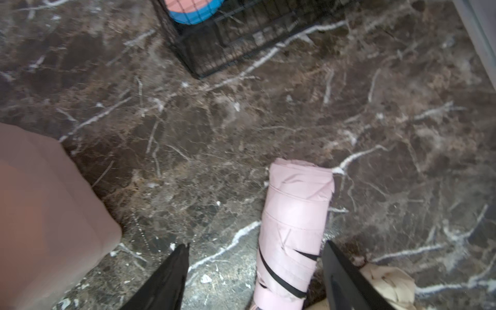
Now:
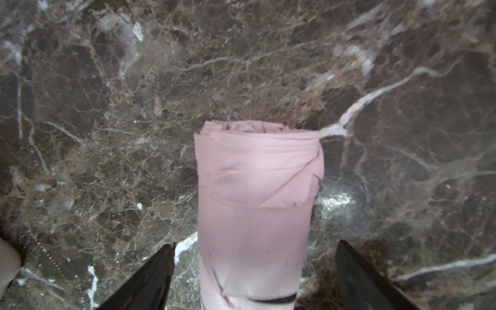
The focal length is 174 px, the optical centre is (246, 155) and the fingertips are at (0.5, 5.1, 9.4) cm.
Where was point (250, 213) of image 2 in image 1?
[303, 203]
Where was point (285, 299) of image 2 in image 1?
[312, 256]
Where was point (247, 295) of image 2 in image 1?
[295, 248]
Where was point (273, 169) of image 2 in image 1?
[315, 184]
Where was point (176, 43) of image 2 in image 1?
[257, 115]
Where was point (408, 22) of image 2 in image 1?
[372, 124]
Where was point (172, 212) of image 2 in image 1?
[239, 209]
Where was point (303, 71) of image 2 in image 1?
[322, 139]
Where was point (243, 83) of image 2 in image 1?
[291, 140]
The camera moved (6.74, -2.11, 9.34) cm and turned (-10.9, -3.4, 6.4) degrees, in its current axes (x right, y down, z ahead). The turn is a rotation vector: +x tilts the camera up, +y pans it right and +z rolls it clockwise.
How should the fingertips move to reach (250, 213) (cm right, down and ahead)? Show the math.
In image 1: (303, 203)
Lens distortion: small
With the camera's turn undone = (303, 203) rotated by (10.9, 3.4, -6.4) degrees = (316, 162)
Shift in x = 316 − 250 = 66 px
Pixels from centre = 316 − 246 = 70 px
Depth = (focal length × move right − pixels from centre × move ahead) ÷ shift = (174 × 6.74 − 70 × 9.34) ÷ 66 = (1172.76 − 653.8) ÷ 66 = 518.96 ÷ 66 = 7.9 cm
Right of the camera ≈ 0.2 cm
Down from the camera ≈ 2.4 cm
Offset = (right, down, depth) − fingertips = (0.2, 2.4, 7.9) − (0.5, 5.1, 9.4) = (-0.3, -2.7, -1.5) cm
Between the fingers? no
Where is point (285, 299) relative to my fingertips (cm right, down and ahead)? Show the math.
In image 1: (312, 256)
Lens distortion: small
With the camera's turn undone = (312, 256) rotated by (10.9, 3.4, -6.4) degrees = (327, 210)
Shift in y = 210 − 299 = -89 px
Pixels from centre = 210 − 155 = 55 px
Depth = (focal length × move down − pixels from centre × move ahead) ÷ shift = (174 × (-2.11) − 55 × 9.34) ÷ (-89) = (-367.14 − 513.7) ÷ (-89) = -880.84 ÷ (-89) = 9.9 cm
Right of the camera ≈ 2.3 cm
Down from the camera ≈ 7.7 cm
Offset = (right, down, depth) − fingertips = (2.3, 7.7, 9.9) − (0.5, 5.1, 9.4) = (1.8, 2.6, 0.5) cm
Between the fingers? no
